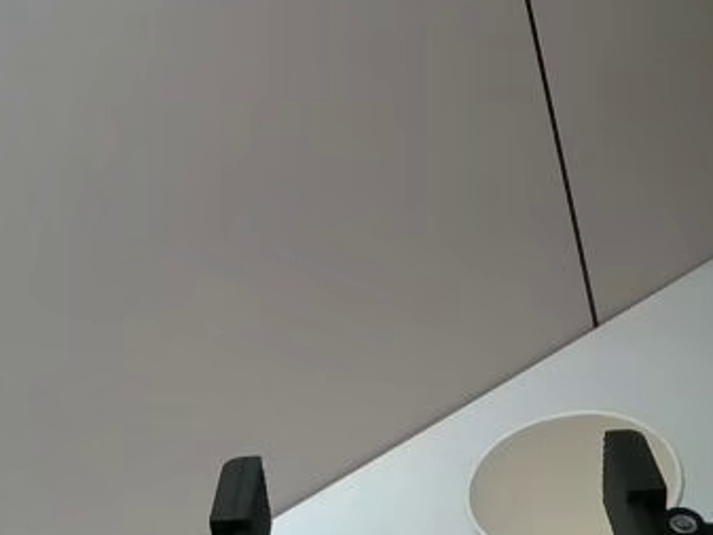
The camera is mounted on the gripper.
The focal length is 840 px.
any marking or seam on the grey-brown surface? Yes, a thin straight dark line runs across it on the right side.
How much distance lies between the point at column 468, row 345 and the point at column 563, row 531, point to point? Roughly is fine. 24 centimetres
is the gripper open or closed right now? It's open, with the two fingers well apart.
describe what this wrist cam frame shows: Two dark gripper fingers at the bottom edge, with a round cream-colored object with a pale rim at lower right on a white surface, next to a plain grey-brown surface crossed by a thin dark line.
